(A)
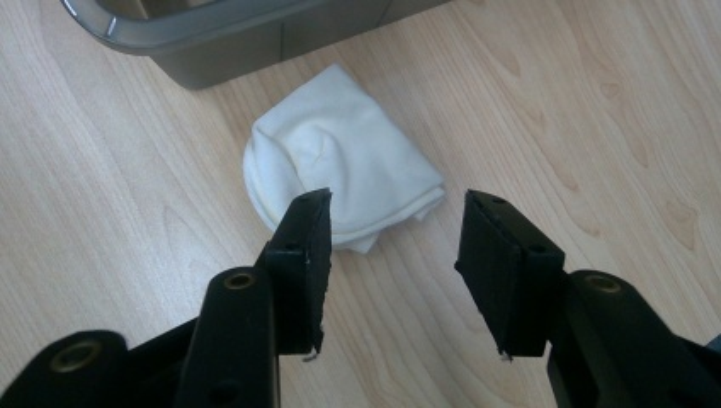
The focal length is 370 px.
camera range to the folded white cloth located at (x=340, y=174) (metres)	0.18
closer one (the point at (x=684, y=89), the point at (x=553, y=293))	point at (x=553, y=293)
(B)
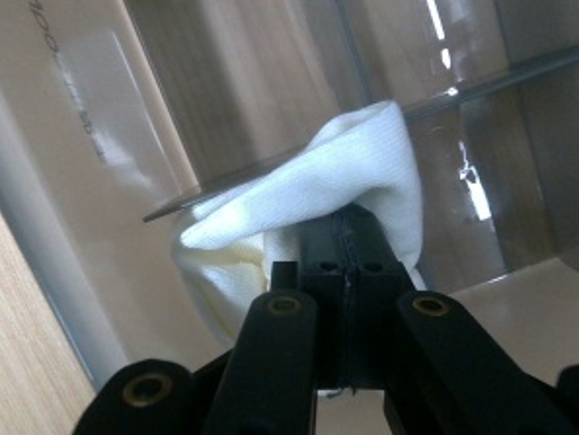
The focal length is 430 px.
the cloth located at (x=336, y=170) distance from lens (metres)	0.10
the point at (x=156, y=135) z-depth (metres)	0.14
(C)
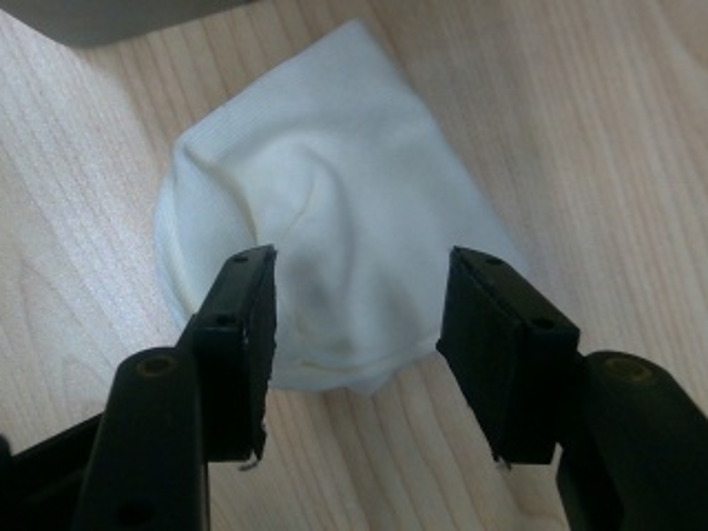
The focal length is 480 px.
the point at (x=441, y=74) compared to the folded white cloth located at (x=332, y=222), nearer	folded white cloth located at (x=332, y=222)
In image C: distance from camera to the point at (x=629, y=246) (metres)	0.17
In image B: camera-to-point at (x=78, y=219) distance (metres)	0.15
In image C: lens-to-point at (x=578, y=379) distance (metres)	0.07
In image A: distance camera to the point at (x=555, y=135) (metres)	0.24
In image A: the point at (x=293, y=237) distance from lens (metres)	0.08
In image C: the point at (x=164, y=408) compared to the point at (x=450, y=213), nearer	point at (x=164, y=408)
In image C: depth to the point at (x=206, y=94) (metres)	0.14
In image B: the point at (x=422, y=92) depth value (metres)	0.14
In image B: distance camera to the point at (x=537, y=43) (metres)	0.14
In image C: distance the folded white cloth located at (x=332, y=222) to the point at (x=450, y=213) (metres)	0.03
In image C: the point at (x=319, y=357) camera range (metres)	0.11
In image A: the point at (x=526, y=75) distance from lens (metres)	0.24
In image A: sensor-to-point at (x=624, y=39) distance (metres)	0.25
